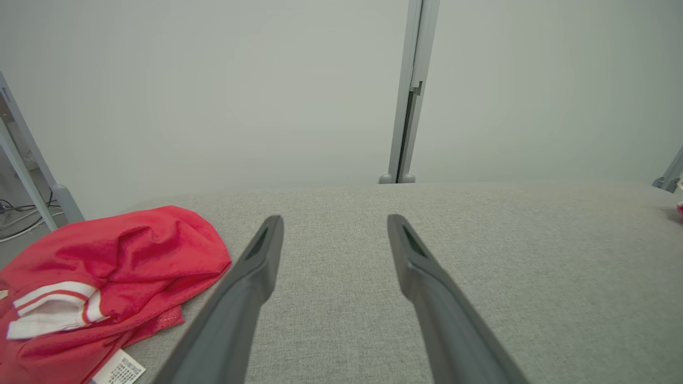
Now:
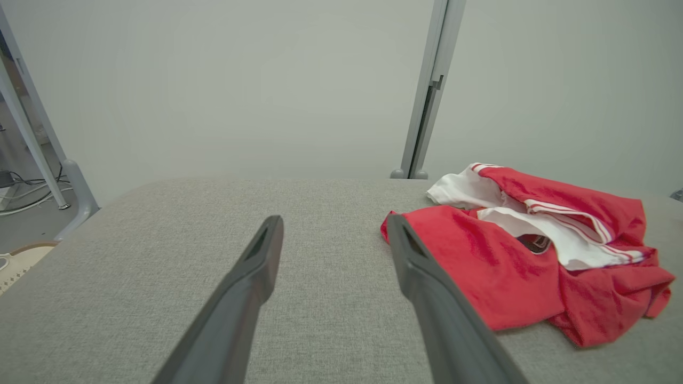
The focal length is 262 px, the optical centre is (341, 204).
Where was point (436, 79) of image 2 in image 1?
[416, 85]
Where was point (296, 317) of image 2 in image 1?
[284, 324]
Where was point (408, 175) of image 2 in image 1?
[396, 179]
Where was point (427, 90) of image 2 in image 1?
[407, 95]
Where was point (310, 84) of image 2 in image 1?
[294, 96]
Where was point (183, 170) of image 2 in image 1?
[173, 188]
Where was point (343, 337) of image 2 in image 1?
[329, 341]
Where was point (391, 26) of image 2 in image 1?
[368, 37]
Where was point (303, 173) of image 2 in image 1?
[293, 183]
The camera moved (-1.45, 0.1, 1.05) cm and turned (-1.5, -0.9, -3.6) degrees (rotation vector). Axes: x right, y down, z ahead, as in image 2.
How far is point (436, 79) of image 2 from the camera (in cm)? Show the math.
Same point in image 1: (416, 85)
Lens distortion: small
Without the rotation = (416, 85) rotated by (1.5, 0.9, 3.6) degrees = (429, 81)
Shift in x = 429 - 436 = -7 px, too small to triangulate
Depth ~ 66.0 cm
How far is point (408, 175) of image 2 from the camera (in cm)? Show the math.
Same point in image 1: (396, 179)
Lens distortion: small
Without the rotation = (396, 179) rotated by (1.5, 0.9, 3.6) degrees = (402, 176)
Shift in x = 402 - 408 = -6 px, too small to triangulate
Depth ~ 83.9 cm
